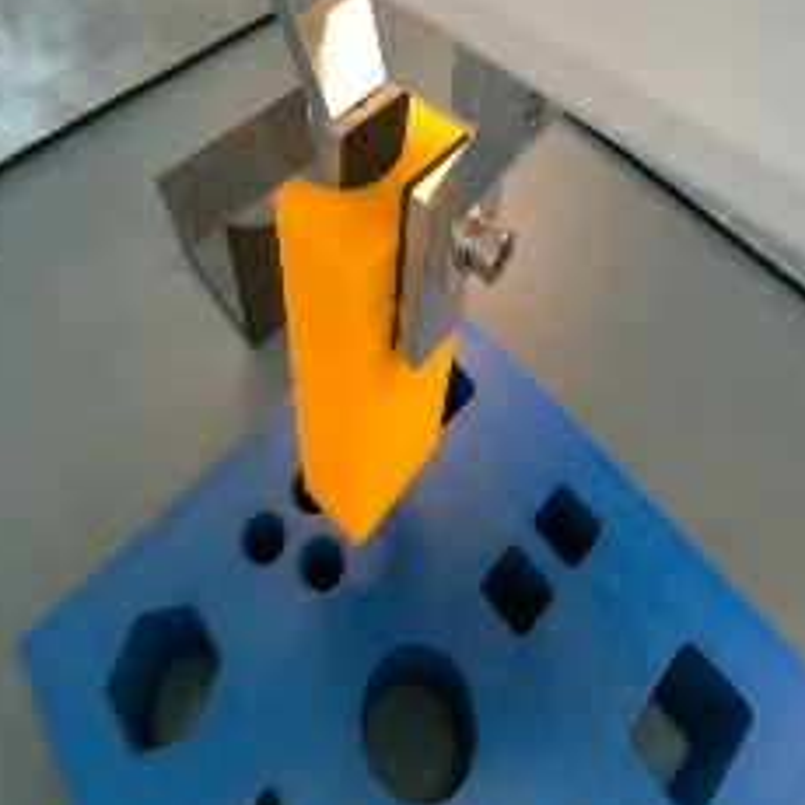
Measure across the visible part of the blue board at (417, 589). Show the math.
True size ≈ 26.2 cm
Endpoints: (78, 589), (729, 589)
Apparent size = 729 − 78 = 651 px
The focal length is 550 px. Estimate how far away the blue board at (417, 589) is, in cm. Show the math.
Distance = focal length × true size ÷ apparent size = 550 × 26.2 ÷ 651 = 22.1 cm
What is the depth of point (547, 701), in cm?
20.1
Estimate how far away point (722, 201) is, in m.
0.063
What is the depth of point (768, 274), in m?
0.355
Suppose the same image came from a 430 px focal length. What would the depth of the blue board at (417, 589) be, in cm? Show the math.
Distance = focal length × true size ÷ apparent size = 430 × 26.2 ÷ 651 = 17.3 cm
